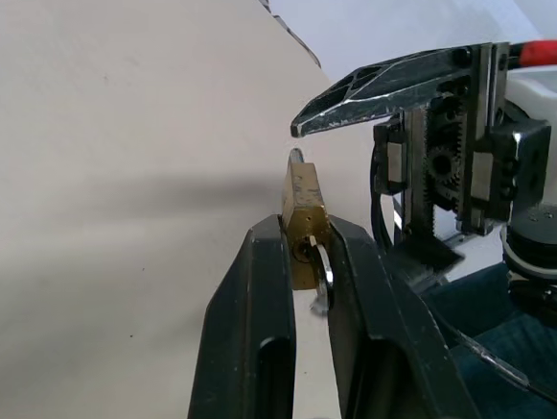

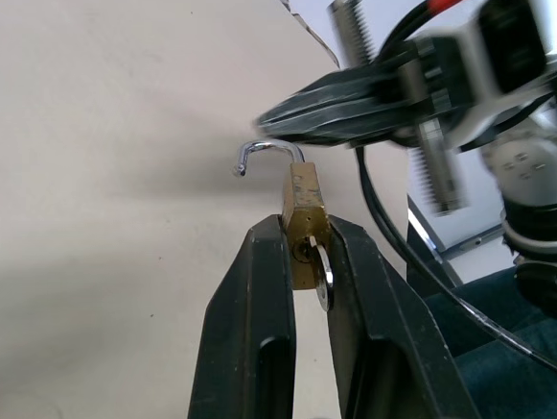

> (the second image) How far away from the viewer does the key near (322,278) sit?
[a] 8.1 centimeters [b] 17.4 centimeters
[a] 8.1 centimeters
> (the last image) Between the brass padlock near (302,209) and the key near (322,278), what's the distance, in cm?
1.7 centimeters
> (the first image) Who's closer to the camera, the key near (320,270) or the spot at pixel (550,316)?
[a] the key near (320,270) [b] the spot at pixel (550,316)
[a] the key near (320,270)
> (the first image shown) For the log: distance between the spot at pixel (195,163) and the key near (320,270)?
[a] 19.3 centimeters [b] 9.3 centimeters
[a] 19.3 centimeters
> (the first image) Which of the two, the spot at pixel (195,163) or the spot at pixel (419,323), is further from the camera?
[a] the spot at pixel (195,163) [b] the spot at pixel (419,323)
[a] the spot at pixel (195,163)
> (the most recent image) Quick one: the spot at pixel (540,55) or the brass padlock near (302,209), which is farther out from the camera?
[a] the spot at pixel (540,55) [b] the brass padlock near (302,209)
[a] the spot at pixel (540,55)
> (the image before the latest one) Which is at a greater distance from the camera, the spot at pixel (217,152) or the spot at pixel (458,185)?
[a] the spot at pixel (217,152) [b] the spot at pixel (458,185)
[a] the spot at pixel (217,152)
